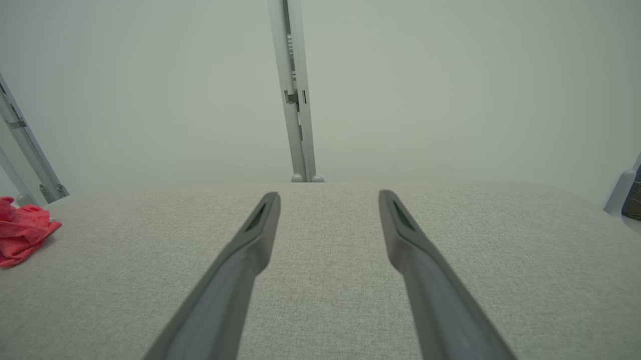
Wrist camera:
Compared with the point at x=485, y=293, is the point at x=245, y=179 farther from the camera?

yes

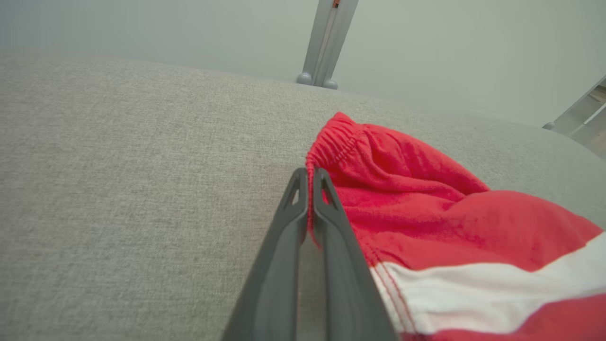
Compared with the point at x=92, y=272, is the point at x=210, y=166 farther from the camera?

yes

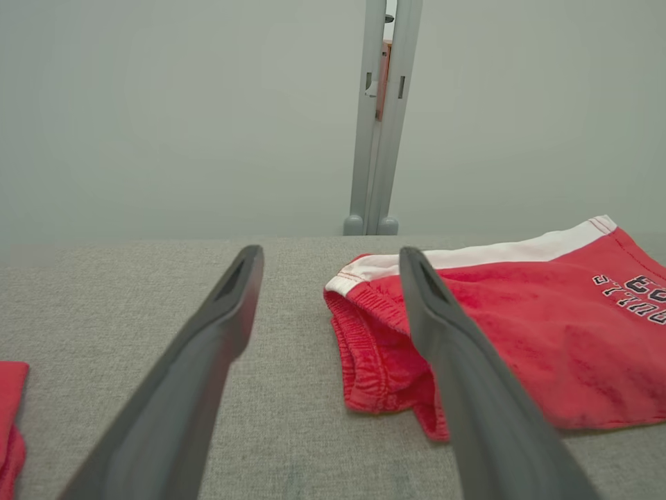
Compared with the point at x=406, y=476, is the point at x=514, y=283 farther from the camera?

yes

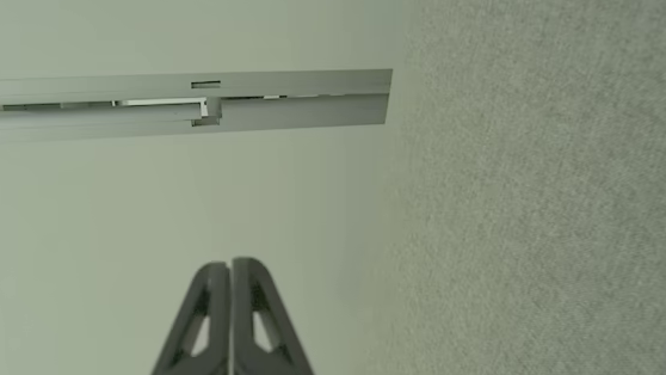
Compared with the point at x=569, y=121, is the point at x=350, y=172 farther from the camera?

yes

